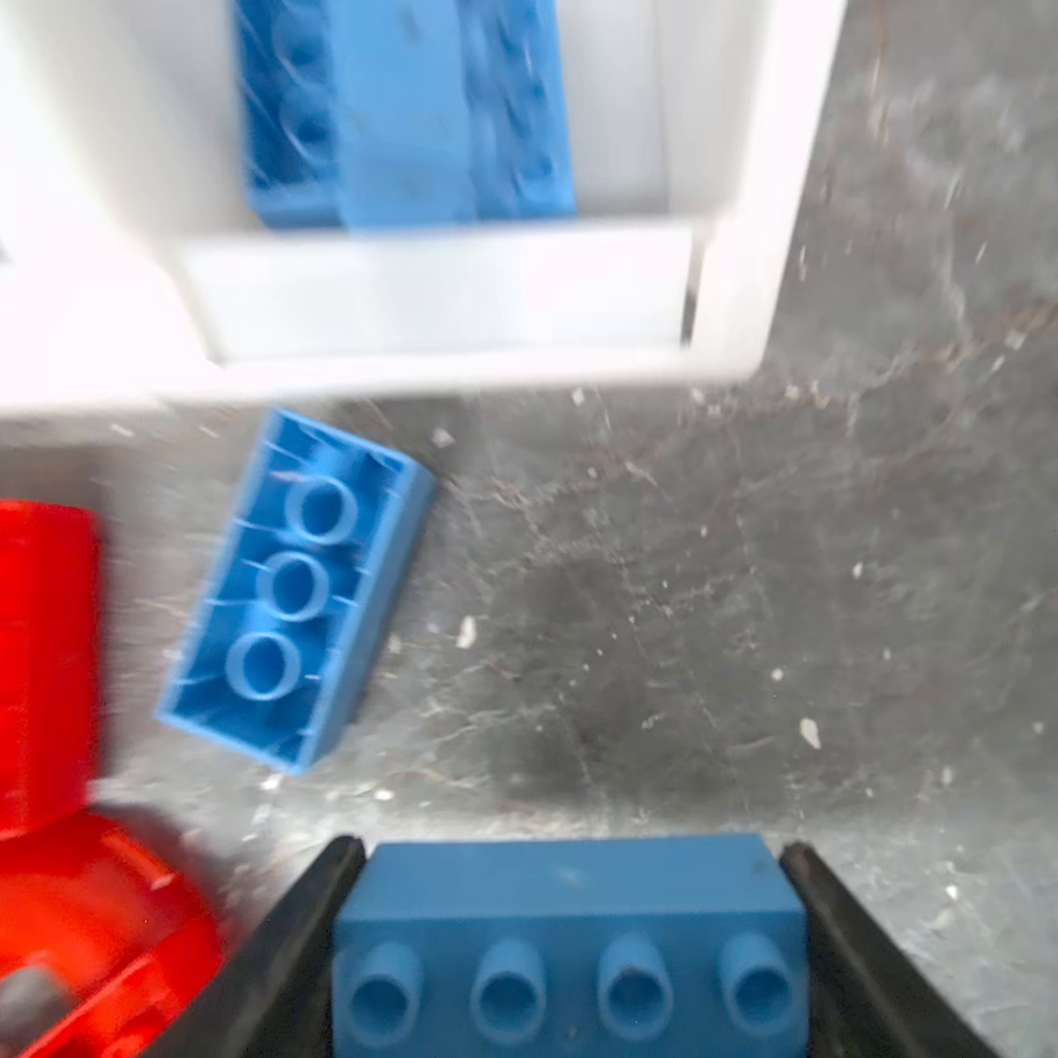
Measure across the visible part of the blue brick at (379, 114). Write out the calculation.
Physical span ~ 6.7 cm
Edges: (245, 114), (565, 114)
Span in the image = 565 - 245 = 320 px
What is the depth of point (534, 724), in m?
0.142
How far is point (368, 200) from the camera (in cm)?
10.3
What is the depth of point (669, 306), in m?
0.109
